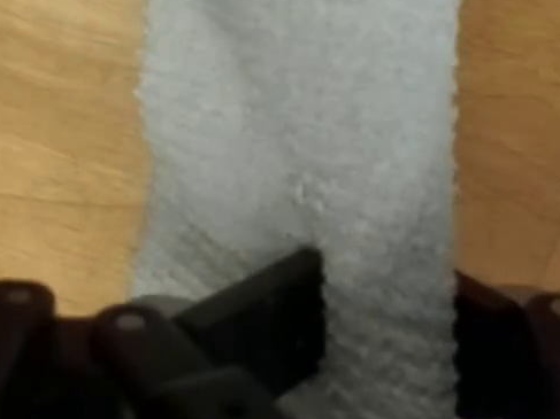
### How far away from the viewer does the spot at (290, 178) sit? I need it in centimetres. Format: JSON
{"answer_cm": 14.9}

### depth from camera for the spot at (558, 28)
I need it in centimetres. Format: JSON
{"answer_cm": 29.1}

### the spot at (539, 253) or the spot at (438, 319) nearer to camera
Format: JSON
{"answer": "spot at (438, 319)"}

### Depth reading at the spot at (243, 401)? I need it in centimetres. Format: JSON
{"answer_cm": 9.9}

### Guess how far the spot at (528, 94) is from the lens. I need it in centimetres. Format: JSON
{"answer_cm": 29.6}

